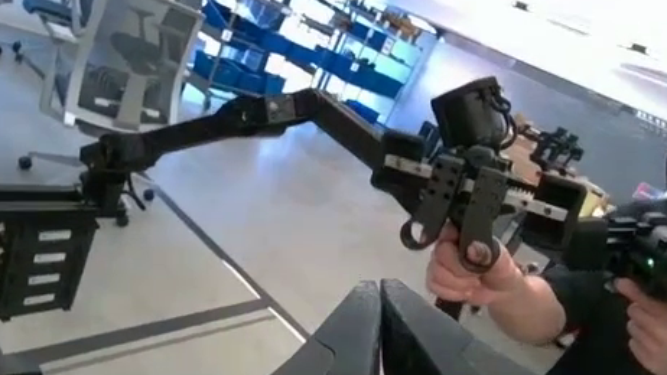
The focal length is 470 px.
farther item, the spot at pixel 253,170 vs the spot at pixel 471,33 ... the spot at pixel 471,33
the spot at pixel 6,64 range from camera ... 3.75 meters
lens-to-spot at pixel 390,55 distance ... 5.30 meters
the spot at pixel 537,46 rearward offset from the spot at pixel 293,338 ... 2.53 meters
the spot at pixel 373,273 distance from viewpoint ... 3.10 meters
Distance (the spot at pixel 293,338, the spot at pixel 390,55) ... 3.94 meters
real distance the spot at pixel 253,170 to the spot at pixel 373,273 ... 1.43 meters
